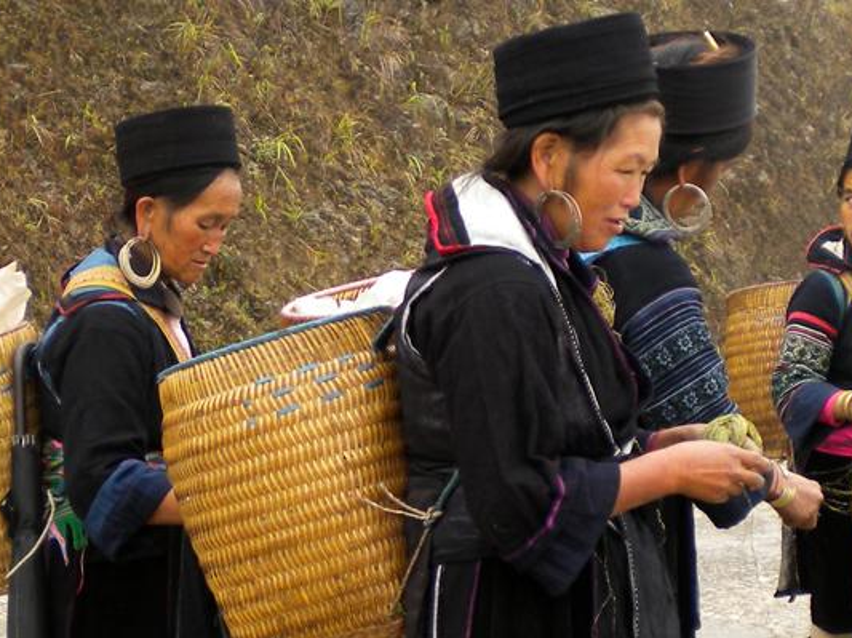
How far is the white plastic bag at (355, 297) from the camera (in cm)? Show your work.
Edges: (280, 315), (410, 278)
Actual size: about 24.8 cm
Size in pixels = sqrt((410 - 280)^2 + (315 - 278)^2) = 135 px
Focal length: about 1630 px
Depth = focal length * actual size / size in pixels = 1630 * 24.8 / 135 = 299.4 cm
